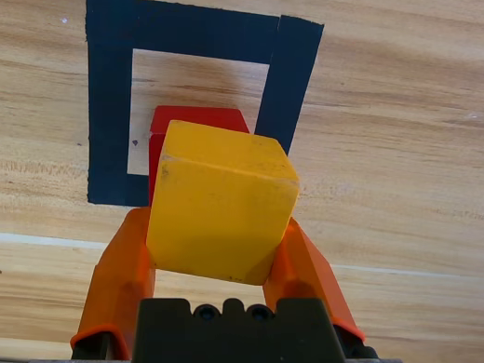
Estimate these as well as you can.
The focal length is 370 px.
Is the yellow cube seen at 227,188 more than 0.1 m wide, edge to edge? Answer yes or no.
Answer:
No
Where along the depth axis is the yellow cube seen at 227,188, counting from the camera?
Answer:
Roughly 0.108 m
